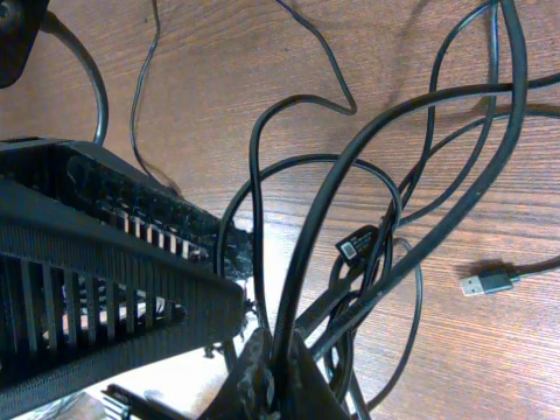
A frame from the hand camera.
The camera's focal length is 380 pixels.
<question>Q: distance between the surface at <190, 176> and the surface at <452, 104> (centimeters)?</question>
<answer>~25.7 cm</answer>
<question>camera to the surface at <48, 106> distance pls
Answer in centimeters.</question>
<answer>~52.3 cm</answer>
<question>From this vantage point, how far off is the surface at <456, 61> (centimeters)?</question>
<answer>~22.7 cm</answer>
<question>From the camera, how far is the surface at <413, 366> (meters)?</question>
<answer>~0.306 m</answer>
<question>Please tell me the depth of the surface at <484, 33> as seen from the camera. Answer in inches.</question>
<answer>~8.5 in</answer>
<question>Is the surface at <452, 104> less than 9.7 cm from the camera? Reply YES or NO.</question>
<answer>NO</answer>
